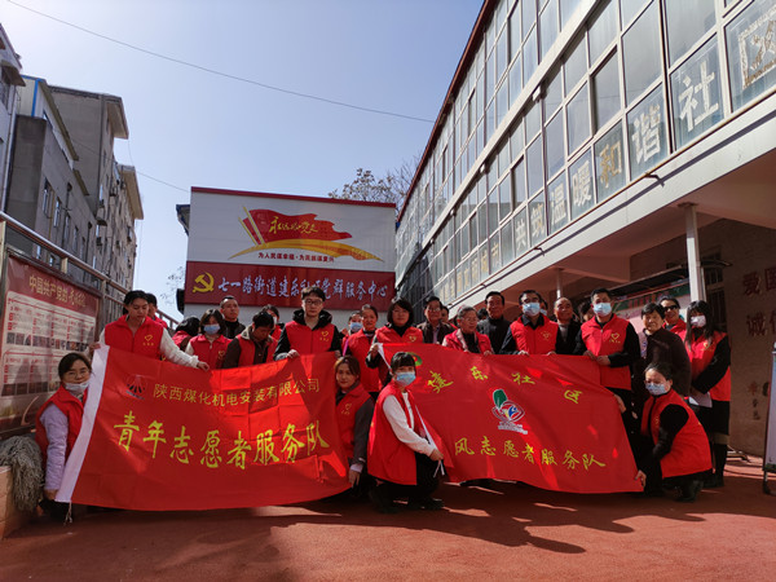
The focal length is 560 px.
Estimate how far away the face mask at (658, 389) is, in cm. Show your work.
Opposite edges: (646, 388), (667, 390)
Physical size ≈ 16.0 cm
Apparent size = √((667 - 646)² + (390 - 388)²) = 21 px
Distance = focal length · physical size / apparent size = 560 · 16.0 / 21 = 426.7 cm
